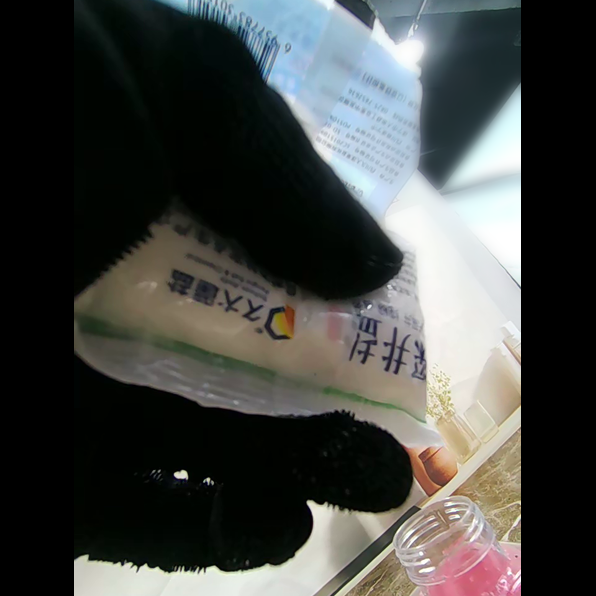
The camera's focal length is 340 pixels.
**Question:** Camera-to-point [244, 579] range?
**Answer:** Depth: 49.6 cm.

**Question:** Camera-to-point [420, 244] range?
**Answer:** Roughly 101.3 cm.

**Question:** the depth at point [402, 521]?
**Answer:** 59.2 cm.

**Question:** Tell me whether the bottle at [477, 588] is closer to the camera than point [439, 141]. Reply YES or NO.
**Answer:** YES.

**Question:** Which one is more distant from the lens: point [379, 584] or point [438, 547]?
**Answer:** Point [379, 584] is farther.

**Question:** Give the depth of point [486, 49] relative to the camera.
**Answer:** It's roughly 261.3 cm from the lens.

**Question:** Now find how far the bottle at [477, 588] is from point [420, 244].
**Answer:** Around 96.1 cm, point to point.

